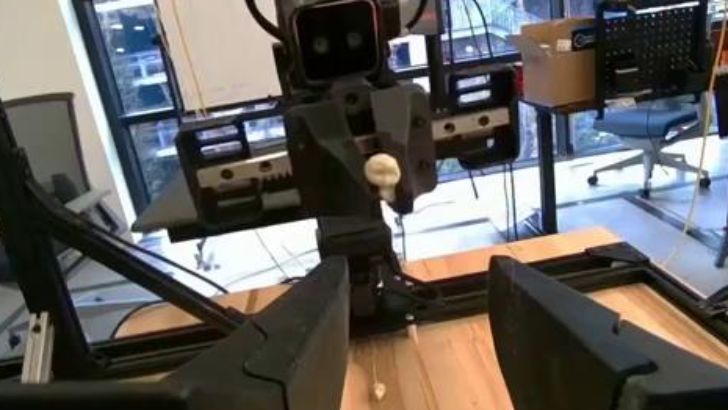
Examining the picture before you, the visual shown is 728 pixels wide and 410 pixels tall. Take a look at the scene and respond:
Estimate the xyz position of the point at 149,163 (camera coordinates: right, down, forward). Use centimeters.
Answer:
(-147.3, -28.7, 350.6)

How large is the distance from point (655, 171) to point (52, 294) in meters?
3.70

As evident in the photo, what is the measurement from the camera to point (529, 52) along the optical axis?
7.635 feet

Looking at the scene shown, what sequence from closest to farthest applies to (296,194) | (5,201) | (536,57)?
(296,194), (5,201), (536,57)

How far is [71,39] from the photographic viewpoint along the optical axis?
9.673 feet

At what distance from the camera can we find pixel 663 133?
2962 millimetres

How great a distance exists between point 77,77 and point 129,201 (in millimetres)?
855

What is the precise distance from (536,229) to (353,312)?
2.40 m

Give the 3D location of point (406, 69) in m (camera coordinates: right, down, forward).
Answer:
(0.285, -0.909, 3.365)

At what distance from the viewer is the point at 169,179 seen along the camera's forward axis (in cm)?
354.9

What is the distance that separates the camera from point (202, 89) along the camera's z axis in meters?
2.98

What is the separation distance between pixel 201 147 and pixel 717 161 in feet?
12.11

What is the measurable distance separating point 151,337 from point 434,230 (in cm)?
244.3

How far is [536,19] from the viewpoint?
337.4 centimetres

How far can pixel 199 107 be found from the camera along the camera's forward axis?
2903 millimetres

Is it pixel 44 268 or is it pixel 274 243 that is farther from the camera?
pixel 274 243

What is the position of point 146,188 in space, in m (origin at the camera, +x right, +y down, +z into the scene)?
(-1.509, -0.116, 3.545)

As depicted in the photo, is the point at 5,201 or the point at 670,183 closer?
the point at 5,201

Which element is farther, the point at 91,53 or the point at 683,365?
the point at 91,53

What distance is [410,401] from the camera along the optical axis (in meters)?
0.52

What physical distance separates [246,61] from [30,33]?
4.023 ft

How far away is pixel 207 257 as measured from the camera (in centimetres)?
297.6

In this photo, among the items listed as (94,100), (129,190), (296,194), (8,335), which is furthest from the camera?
(129,190)
